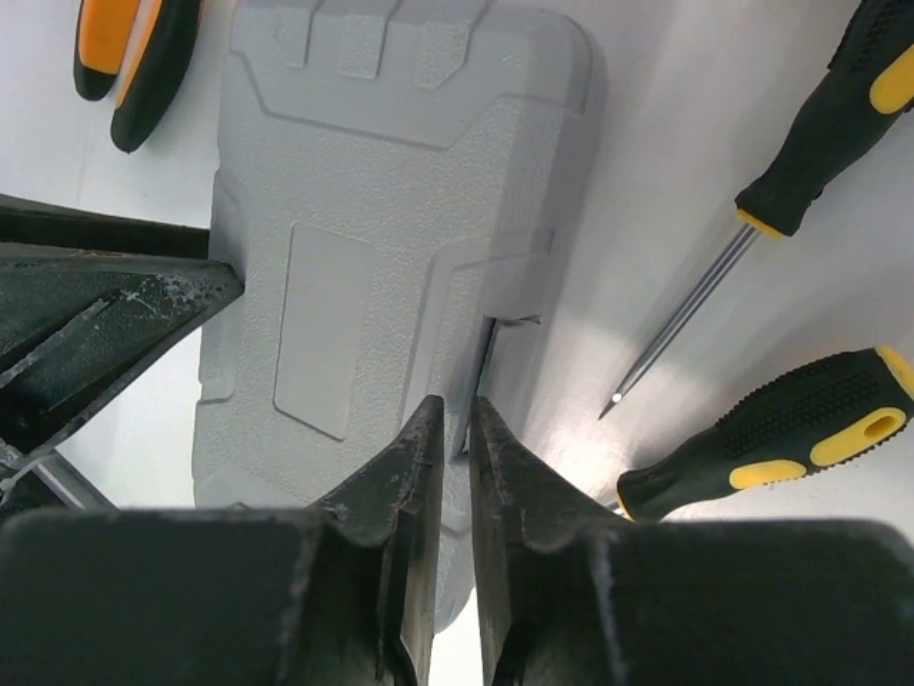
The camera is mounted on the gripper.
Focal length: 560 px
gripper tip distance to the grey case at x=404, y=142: 3 inches
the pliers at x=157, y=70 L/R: left
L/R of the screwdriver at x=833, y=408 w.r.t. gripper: right
